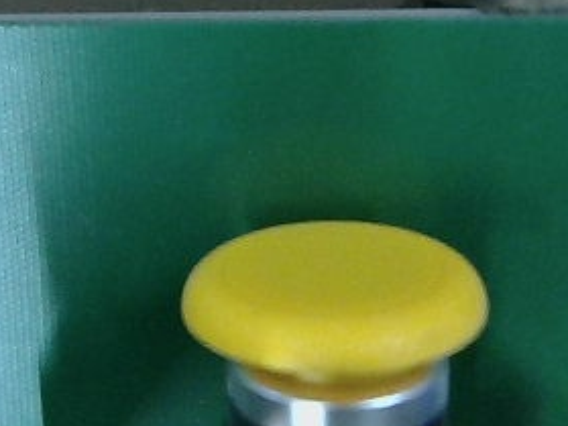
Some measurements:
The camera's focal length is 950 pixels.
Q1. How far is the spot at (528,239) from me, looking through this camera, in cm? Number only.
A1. 14.5

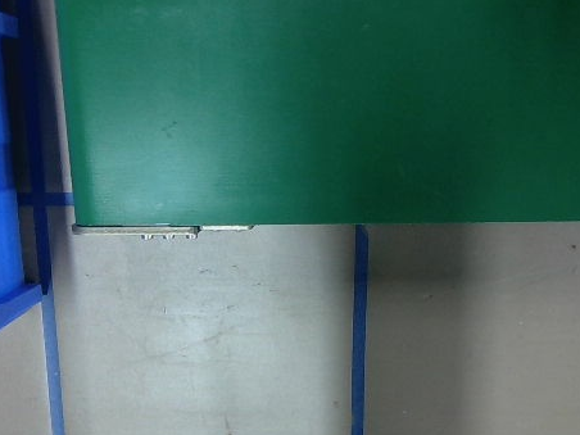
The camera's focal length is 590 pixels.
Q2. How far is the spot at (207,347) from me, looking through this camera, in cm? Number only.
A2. 46.4

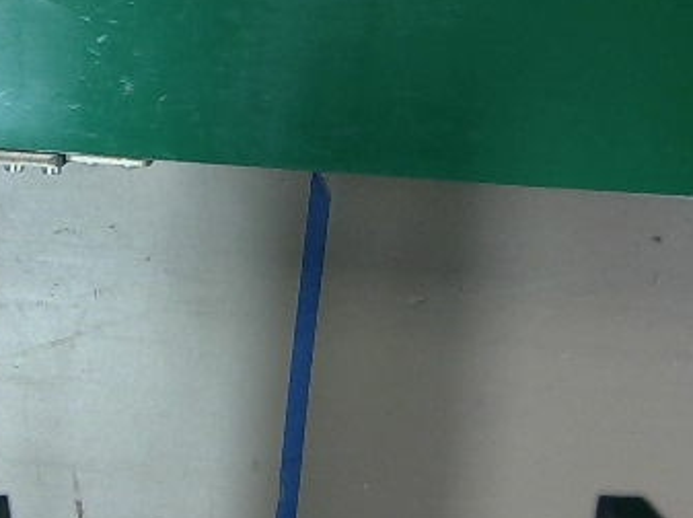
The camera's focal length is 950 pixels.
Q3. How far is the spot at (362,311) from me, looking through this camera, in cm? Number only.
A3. 46.2

